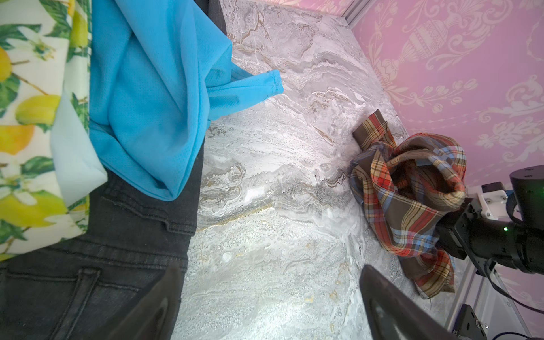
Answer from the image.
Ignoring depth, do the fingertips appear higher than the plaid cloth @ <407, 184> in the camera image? No.
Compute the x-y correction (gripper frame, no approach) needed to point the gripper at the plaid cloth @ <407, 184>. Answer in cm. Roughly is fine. To center the plaid cloth @ <407, 184> on the tool axis, the gripper moves 24 cm right and 8 cm down.
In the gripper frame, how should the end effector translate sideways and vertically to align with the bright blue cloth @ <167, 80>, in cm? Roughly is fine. The gripper should go 7 cm left and 8 cm up.
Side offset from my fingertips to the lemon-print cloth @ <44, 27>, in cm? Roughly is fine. 12 cm left, approximately.
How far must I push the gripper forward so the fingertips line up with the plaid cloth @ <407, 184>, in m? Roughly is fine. 0.21 m.
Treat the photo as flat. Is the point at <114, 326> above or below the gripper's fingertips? In the photo, the point at <114, 326> is below the gripper's fingertips.
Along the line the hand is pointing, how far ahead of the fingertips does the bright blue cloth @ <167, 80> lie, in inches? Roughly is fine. 3 in along the approach axis.
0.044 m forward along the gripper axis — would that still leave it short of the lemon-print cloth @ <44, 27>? yes
